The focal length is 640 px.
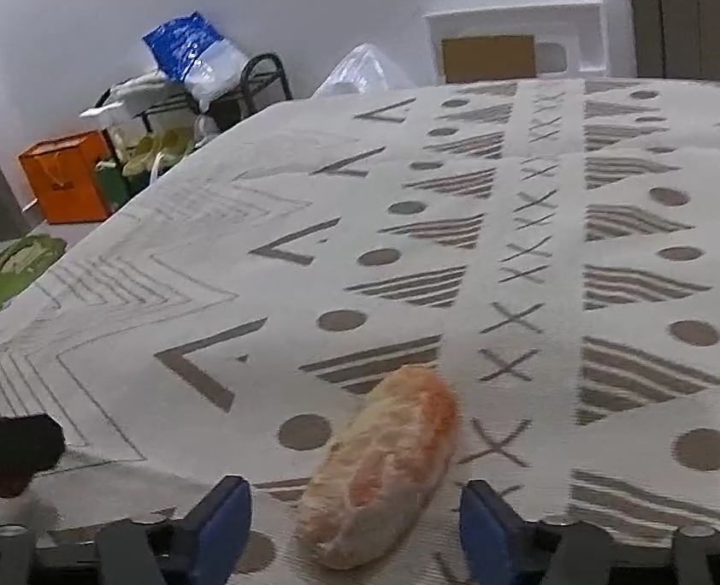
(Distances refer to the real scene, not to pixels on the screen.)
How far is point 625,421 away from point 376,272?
123mm

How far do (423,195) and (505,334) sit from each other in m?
0.123

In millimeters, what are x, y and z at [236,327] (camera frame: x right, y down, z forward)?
(-49, 13, 250)

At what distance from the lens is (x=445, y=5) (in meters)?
1.533

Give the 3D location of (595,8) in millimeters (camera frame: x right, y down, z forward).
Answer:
(568, -697, 1368)

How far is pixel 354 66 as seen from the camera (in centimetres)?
153.6

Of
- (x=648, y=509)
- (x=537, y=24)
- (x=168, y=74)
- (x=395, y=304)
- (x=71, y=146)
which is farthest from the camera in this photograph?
(x=71, y=146)

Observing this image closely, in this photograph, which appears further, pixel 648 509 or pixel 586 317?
pixel 586 317

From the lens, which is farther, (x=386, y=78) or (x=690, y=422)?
(x=386, y=78)

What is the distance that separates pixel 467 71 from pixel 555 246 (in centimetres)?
143.8

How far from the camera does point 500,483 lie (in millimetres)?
170

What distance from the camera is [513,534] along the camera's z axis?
94 millimetres

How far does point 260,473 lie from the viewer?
0.194 m

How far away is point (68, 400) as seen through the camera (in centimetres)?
24.3

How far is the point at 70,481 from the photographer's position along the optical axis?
0.205 m

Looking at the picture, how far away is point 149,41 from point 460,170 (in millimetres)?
1622

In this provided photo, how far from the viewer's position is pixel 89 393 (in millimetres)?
243

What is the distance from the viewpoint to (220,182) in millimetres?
398

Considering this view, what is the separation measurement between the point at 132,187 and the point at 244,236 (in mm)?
1913

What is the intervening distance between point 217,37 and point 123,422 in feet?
5.905

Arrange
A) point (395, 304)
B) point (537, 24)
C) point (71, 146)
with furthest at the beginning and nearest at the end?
point (71, 146) > point (537, 24) > point (395, 304)

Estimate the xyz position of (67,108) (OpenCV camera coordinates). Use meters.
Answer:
(-1.121, -0.728, 2.219)

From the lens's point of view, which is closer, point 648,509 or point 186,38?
point 648,509
